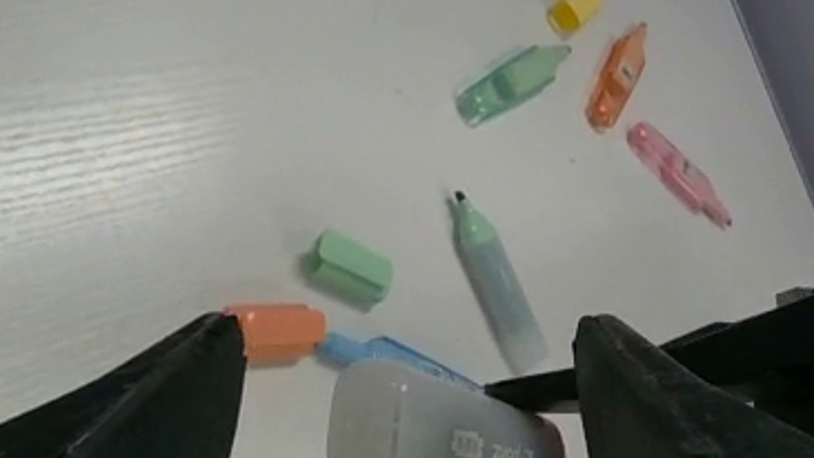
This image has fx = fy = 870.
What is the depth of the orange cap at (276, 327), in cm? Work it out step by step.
Physical size ≈ 2.6 cm
Edge pixels: (275, 303), (278, 361)
Apparent size = √((278 − 275)² + (361 − 303)²) = 58 px
Depth = focal length × physical size ÷ apparent size = 870 × 2.6 ÷ 58 = 39.0 cm
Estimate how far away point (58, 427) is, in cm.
9.4
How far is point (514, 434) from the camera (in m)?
0.18
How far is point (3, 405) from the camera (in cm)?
30.8
